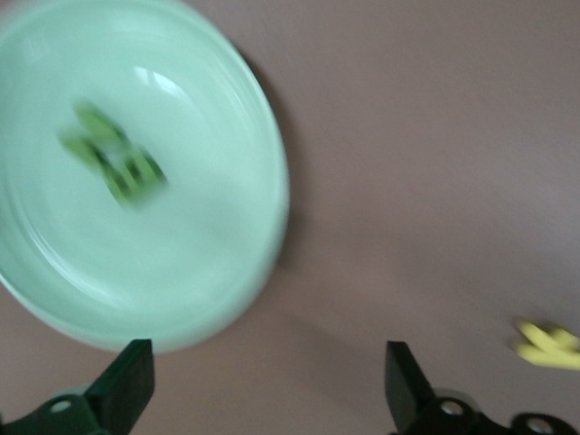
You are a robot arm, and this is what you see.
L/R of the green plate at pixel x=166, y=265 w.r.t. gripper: Left.
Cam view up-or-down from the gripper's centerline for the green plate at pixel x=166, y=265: Up.
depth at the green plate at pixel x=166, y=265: 24.8 centimetres.
